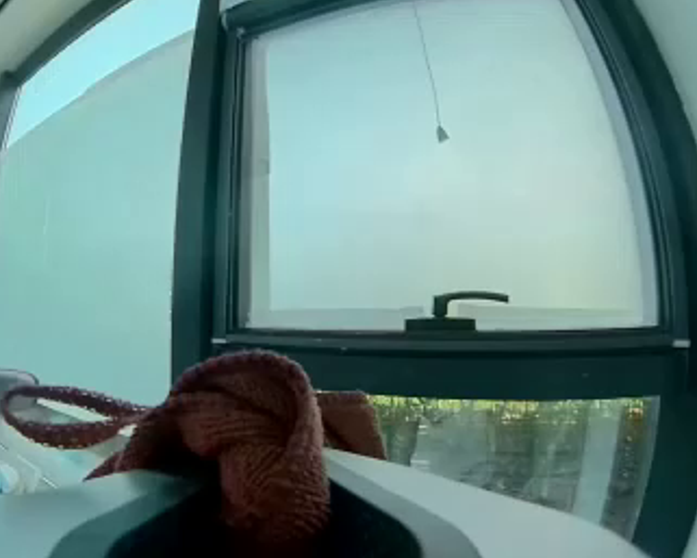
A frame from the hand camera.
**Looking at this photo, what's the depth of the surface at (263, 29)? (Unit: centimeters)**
The z-distance from the camera to the surface at (263, 29) is 67.7 centimeters.

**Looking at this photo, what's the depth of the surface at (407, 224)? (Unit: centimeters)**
The z-distance from the camera to the surface at (407, 224) is 63.3 centimeters.

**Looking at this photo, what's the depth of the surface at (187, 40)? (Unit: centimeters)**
The z-distance from the camera to the surface at (187, 40) is 82.2 centimeters.

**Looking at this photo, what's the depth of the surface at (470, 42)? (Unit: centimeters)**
The z-distance from the camera to the surface at (470, 42) is 63.5 centimeters.

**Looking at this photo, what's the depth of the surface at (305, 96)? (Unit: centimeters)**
The z-distance from the camera to the surface at (305, 96) is 71.0 centimeters.

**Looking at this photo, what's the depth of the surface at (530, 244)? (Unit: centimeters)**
The z-distance from the camera to the surface at (530, 244) is 58.0 centimeters.

